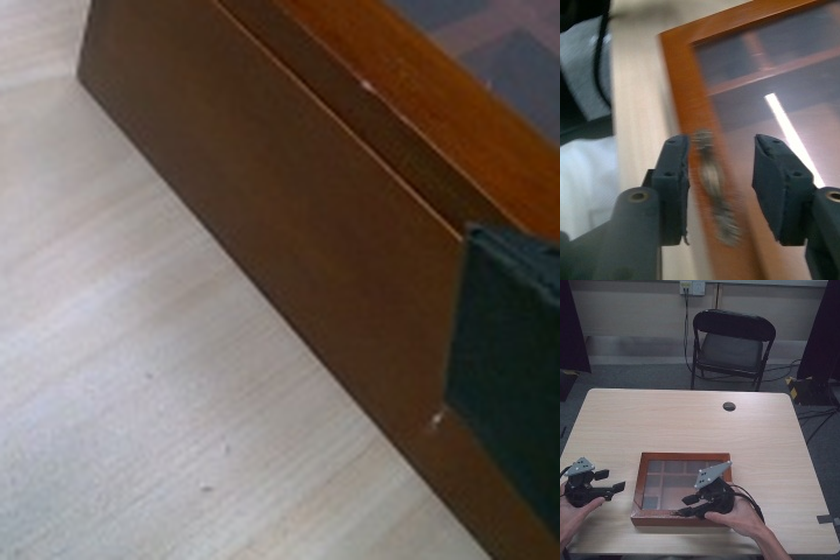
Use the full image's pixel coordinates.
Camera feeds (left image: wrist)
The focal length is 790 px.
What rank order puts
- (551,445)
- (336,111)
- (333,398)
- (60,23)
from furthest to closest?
1. (60,23)
2. (333,398)
3. (336,111)
4. (551,445)

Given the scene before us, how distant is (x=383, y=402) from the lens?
17.2 centimetres

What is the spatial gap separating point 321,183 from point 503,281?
2.75 inches

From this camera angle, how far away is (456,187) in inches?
5.65

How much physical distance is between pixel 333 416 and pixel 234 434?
0.075 ft

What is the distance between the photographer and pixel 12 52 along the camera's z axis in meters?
0.197

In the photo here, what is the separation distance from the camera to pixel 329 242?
0.541 ft

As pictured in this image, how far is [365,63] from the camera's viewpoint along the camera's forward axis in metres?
0.150

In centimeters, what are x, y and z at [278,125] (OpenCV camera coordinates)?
(-0.1, -3.1, 16.2)

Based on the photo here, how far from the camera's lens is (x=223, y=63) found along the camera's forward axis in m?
0.165

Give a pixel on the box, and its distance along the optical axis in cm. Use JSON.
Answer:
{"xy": [358, 99], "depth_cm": 14.9}

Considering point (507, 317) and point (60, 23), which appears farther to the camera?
point (60, 23)

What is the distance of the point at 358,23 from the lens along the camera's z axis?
0.157 meters

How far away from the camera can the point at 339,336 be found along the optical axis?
0.568 feet

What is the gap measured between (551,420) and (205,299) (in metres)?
0.100

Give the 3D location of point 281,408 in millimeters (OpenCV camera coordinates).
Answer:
(-1, 27, 170)

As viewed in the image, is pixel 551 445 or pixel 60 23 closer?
pixel 551 445

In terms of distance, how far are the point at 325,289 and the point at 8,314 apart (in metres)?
0.066
